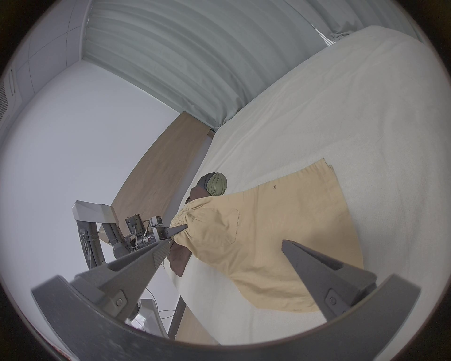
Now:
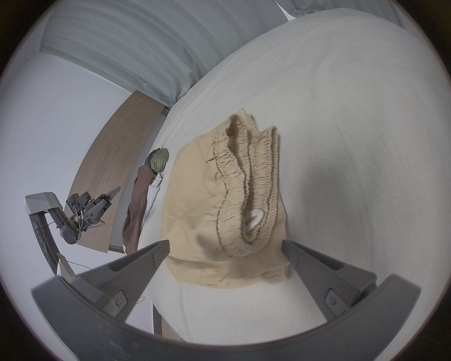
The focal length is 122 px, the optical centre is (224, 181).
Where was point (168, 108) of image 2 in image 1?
[214, 130]
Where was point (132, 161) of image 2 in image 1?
[179, 178]
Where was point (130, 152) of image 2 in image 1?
[178, 170]
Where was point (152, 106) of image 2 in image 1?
[199, 128]
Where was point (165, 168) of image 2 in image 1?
[225, 194]
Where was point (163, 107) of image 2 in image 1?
[209, 129]
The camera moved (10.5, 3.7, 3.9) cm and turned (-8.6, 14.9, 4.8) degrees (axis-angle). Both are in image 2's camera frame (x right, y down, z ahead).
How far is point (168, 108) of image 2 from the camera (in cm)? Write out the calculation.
Same point in image 1: (214, 130)
Lens distortion: too large to triangulate
Estimated depth ≈ 119.9 cm
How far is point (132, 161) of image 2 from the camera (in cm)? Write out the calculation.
Same point in image 1: (179, 178)
Lens distortion: too large to triangulate
Estimated depth ≈ 85.8 cm
